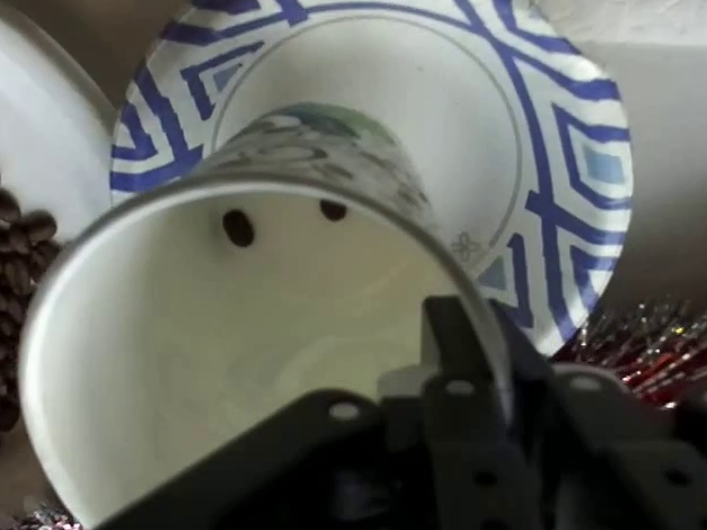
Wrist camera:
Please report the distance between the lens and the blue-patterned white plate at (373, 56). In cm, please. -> 24.7
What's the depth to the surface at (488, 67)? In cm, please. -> 24.5
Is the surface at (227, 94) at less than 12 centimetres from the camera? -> no
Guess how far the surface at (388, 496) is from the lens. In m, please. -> 0.124
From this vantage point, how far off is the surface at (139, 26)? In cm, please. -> 24.5
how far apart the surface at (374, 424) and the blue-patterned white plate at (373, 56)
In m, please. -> 0.154
